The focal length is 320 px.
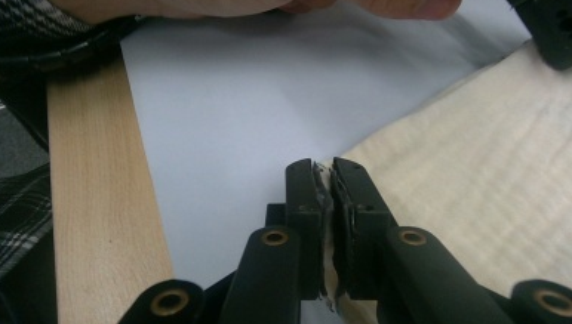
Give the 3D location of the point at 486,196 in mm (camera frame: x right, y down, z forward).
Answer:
(78, 13, 122)

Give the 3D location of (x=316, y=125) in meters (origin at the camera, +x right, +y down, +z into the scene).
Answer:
(0.014, -0.017, 0.145)

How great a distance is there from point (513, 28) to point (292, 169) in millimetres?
151

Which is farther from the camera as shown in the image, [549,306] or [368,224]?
[368,224]

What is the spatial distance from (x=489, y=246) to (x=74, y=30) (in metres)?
0.209

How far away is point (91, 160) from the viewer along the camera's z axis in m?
0.152

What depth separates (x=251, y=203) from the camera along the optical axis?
5.11 inches

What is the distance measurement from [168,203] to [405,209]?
0.305 ft

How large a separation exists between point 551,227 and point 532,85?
66 millimetres

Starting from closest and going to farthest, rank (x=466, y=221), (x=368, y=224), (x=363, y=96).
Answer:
(x=368, y=224) → (x=466, y=221) → (x=363, y=96)

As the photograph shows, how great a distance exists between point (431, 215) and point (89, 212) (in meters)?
0.139

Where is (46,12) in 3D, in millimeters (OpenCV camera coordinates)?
(-109, -68, 150)

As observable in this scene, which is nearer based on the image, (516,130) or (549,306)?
(549,306)

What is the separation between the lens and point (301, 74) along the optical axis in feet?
0.518

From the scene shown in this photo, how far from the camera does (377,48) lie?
0.162 meters

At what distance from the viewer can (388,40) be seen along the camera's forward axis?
16.3cm

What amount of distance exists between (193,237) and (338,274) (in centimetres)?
6.6

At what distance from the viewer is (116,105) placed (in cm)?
16.2

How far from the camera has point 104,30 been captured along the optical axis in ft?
0.560

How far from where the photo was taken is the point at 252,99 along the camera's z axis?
15.4 cm

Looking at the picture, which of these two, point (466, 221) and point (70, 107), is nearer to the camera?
point (466, 221)

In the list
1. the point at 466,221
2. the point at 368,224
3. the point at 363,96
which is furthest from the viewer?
the point at 363,96

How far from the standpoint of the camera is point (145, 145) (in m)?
0.147
